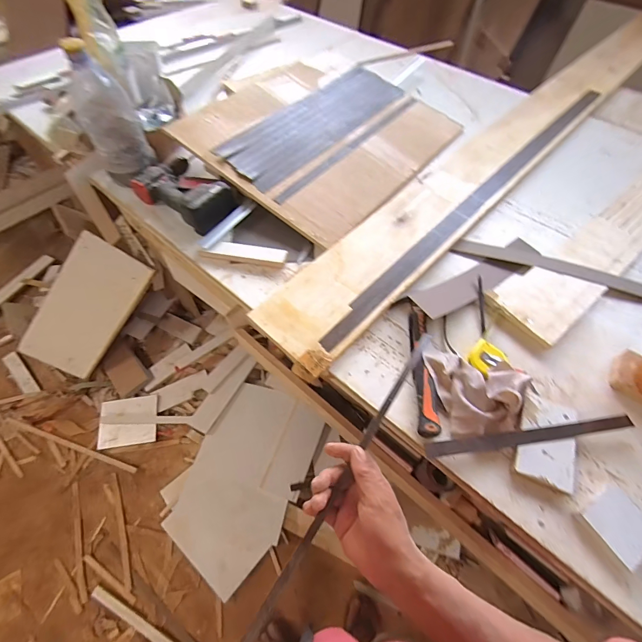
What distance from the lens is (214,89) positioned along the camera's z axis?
1099 mm

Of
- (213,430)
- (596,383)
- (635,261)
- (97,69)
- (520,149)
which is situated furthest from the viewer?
(213,430)

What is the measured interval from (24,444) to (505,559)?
1602 millimetres

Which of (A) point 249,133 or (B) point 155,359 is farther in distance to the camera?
(B) point 155,359

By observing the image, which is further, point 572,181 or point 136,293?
point 136,293

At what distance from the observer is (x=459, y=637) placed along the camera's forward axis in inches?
12.05

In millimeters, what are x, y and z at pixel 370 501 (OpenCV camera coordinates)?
(50, 182, 353)

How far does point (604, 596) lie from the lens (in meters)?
0.453

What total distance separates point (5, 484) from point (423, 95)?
1962mm

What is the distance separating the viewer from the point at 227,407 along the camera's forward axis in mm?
1269

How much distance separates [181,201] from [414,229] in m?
0.506

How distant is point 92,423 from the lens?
1.334 m

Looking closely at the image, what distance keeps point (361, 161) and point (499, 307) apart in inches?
19.28

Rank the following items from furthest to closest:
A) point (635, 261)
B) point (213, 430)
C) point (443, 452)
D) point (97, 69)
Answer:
point (213, 430)
point (635, 261)
point (97, 69)
point (443, 452)

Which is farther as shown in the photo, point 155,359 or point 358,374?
point 155,359

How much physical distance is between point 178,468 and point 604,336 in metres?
1.322

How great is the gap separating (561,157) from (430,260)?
0.577m

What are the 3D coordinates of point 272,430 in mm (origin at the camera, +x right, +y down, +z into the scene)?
(-170, 384, 1228)

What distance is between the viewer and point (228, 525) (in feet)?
3.685

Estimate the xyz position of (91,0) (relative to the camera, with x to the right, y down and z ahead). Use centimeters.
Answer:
(-56.2, -78.3, 85.5)

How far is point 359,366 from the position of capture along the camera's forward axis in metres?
0.622

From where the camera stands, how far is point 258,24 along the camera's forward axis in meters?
1.320

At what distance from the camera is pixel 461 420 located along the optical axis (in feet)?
1.831
